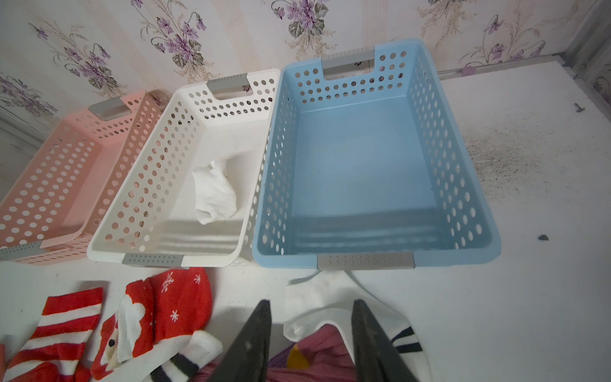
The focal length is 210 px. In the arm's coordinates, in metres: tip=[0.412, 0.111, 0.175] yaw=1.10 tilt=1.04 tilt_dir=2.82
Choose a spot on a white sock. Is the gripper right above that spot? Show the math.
White sock: at (321, 299)
Going straight down, the gripper lands at: (339, 323)
Gap right in the image ≈ -0.023 m
Gap up in the image ≈ 0.024 m
Image right, in the arm's axes = (cos(yaw), sin(yaw)) = (cos(1.10), sin(1.10)) = (0.454, 0.891)
Image up, in the arm's axes = (-sin(yaw), cos(yaw)) = (-0.891, 0.454)
Move = gap right · image right + gap up · image up = -0.023 · (0.454, 0.891) + 0.024 · (-0.891, 0.454) = (-0.032, -0.010) m
Goal = tip + move = (0.412, 0.111) + (-0.032, -0.010) = (0.380, 0.101) m
Length of the move = √((-0.032)² + (-0.010)²) = 0.034 m
Lined up (within 0.02 m)? 0.034 ≥ 0.02, so no
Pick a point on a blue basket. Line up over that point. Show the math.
Blue basket: at (370, 185)
Going straight down, the gripper lands at: (339, 323)
Gap right in the image ≈ 0.049 m
Gap up in the image ≈ 0.159 m
Image right, in the arm's axes = (cos(yaw), sin(yaw)) = (cos(1.10), sin(1.10)) = (0.454, 0.891)
Image up, in the arm's axes = (-sin(yaw), cos(yaw)) = (-0.891, 0.454)
Move = gap right · image right + gap up · image up = 0.049 · (0.454, 0.891) + 0.159 · (-0.891, 0.454) = (-0.119, 0.116) m
Goal = tip + move = (0.412, 0.111) + (-0.119, 0.116) = (0.293, 0.227) m
Length of the move = √((-0.119)² + 0.116²) = 0.166 m
Already lined up (within 0.02 m)? 0.166 ≥ 0.02, so no
